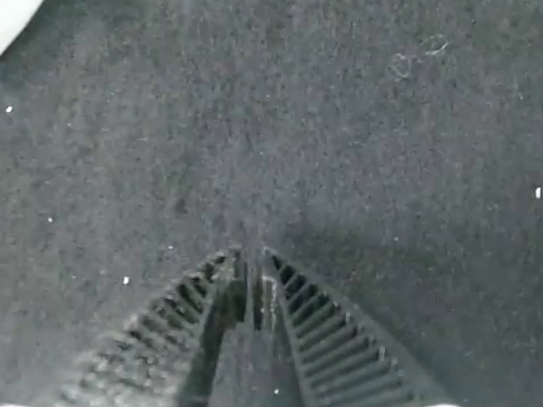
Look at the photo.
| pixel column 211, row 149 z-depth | 14cm. |
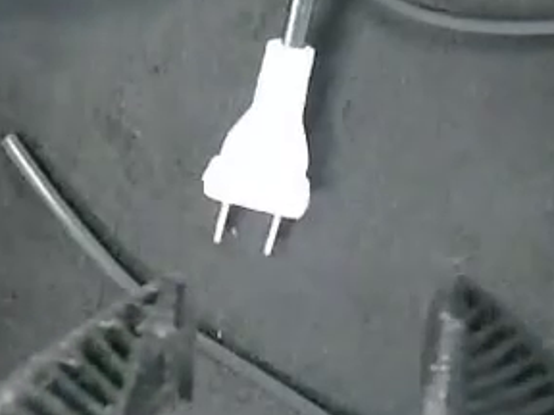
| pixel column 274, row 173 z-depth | 21cm. |
